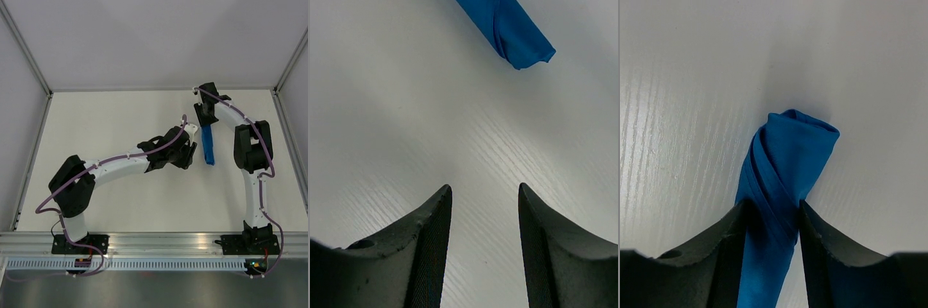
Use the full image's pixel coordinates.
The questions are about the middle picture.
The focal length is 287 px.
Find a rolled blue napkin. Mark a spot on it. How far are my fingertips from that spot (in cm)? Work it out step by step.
Where the fingertips would meet: at (482, 187), depth ≈ 14.9 cm
Rolled blue napkin: at (499, 19), depth ≈ 21.2 cm
Ahead = object depth − fingertip depth = 21.2 − 14.9 = 6.3 cm
Right of the fingertips ≈ 1.2 cm
Down from the fingertips ≈ -11.7 cm
Total distance = √(ahead² + right² + down²) = √(6.3² + 1.2² + (-11.7)²) = 13.3 cm
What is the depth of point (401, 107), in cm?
23.8
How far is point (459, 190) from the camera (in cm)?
25.1
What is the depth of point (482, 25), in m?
0.228
